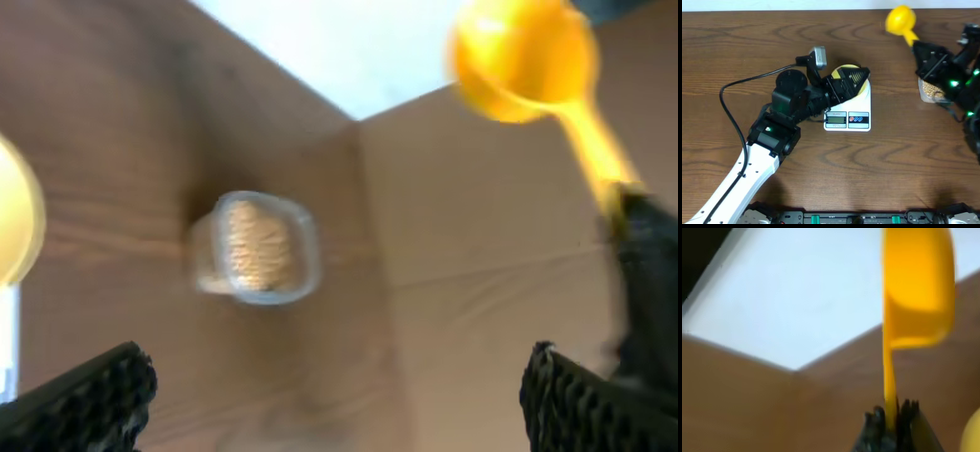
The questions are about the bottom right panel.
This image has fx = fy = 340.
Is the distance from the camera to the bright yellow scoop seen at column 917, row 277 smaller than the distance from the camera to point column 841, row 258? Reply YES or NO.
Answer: YES
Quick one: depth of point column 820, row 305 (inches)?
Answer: about 31.1 in
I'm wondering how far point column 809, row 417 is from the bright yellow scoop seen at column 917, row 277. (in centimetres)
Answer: about 87.3 cm
